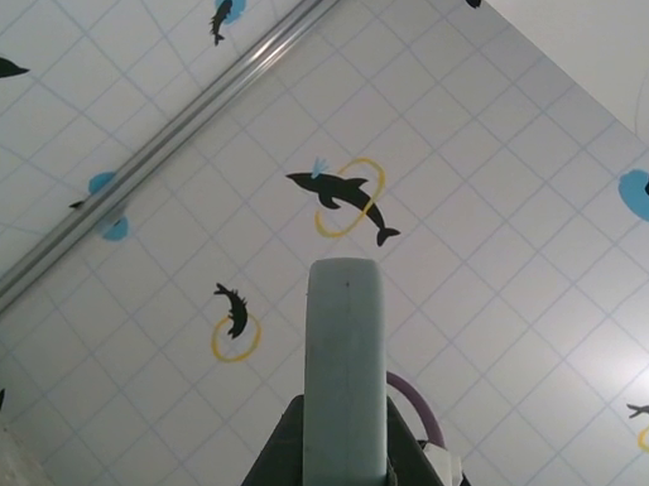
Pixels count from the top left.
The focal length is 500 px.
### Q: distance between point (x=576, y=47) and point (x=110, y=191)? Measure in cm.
It comes to 132.6 cm.

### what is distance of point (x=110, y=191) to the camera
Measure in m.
I'd estimate 0.753 m.

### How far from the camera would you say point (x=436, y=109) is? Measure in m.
Around 0.764 m.

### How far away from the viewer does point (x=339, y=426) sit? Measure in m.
Roughly 0.073 m.

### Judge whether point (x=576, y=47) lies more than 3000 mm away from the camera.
No

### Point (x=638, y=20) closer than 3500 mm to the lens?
Yes

